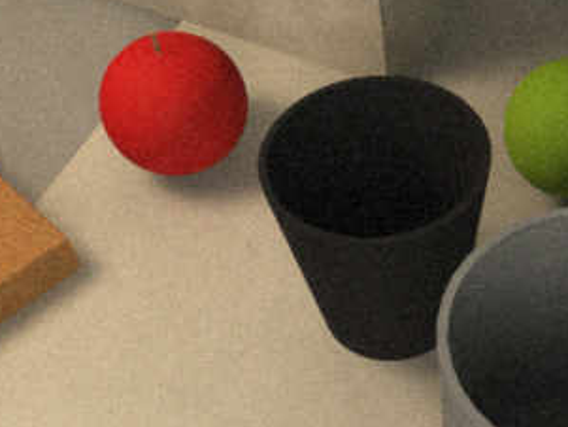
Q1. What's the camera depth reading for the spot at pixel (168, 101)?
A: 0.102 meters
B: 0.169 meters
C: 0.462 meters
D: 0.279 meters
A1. C

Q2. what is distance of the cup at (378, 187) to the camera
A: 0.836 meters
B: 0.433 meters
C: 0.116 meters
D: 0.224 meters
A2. B

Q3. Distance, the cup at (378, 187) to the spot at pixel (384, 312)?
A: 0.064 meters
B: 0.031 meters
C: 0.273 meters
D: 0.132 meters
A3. A

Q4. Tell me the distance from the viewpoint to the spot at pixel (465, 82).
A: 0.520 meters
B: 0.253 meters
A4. A

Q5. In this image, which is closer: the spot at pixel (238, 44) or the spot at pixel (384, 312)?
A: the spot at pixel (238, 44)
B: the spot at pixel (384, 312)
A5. B

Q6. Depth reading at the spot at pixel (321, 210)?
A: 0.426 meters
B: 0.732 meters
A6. A

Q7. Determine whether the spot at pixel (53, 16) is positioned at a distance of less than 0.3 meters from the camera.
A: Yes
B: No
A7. B

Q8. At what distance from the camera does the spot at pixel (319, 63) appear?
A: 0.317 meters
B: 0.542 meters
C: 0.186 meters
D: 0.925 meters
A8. B

